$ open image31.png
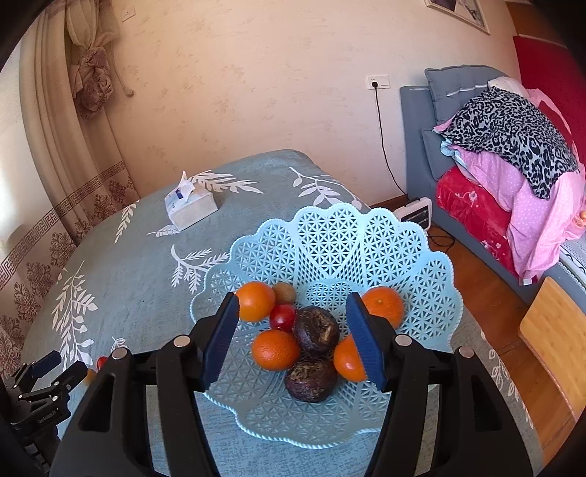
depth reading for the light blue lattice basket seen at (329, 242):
237 mm
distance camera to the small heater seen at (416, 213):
1144 mm
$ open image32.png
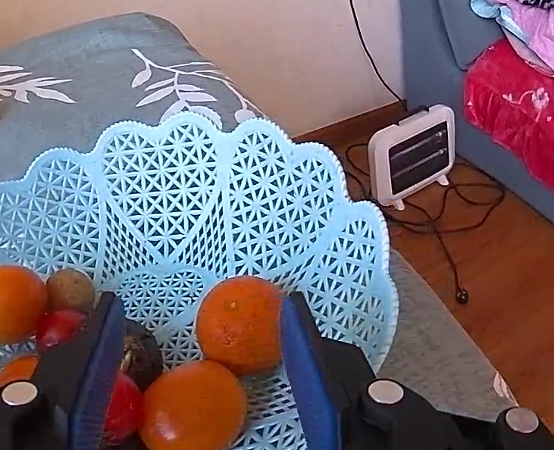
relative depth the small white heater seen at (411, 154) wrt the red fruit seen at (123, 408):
1134 mm
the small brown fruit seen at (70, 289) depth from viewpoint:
201 mm
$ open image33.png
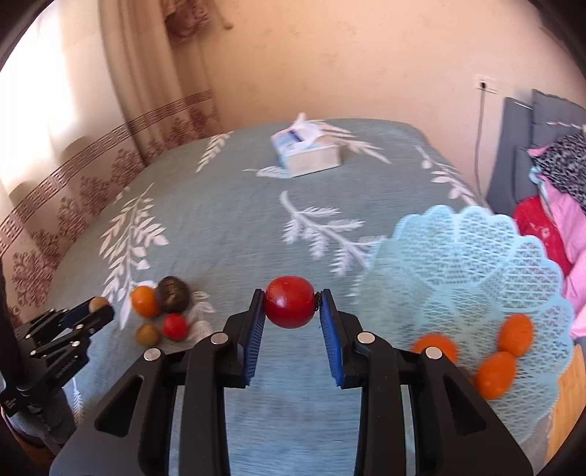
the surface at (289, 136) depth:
384 mm
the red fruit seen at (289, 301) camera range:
114 mm
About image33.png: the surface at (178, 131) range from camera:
741 mm
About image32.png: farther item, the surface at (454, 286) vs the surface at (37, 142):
The surface at (454, 286)
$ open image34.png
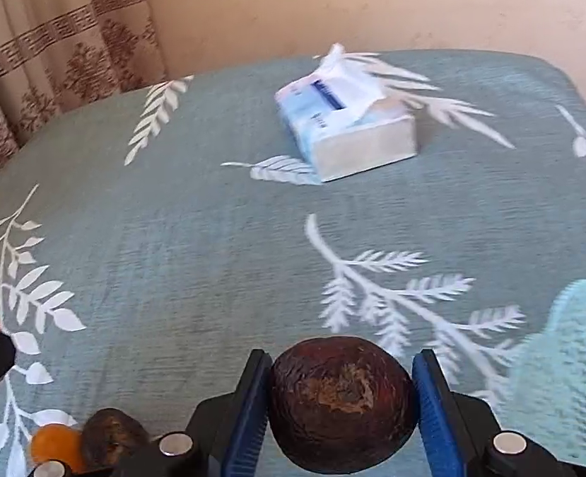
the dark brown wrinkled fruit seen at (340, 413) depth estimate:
100 mm
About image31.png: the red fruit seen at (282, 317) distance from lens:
182 mm
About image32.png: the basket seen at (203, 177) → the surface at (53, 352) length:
158 mm
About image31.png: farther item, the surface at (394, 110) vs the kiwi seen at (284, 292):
The surface at (394, 110)
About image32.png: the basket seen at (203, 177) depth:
236 mm
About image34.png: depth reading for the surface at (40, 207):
433 mm
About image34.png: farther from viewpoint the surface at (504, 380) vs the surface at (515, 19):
The surface at (515, 19)
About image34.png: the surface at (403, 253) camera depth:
288 mm
